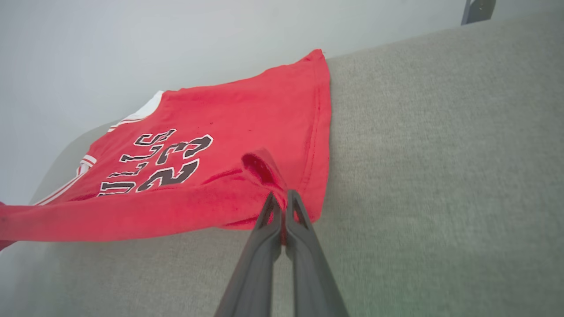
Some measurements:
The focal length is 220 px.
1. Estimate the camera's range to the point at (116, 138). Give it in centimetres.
approx. 38 cm
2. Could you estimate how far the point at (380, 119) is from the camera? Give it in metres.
approx. 0.20 m
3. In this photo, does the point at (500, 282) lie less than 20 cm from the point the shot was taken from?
yes
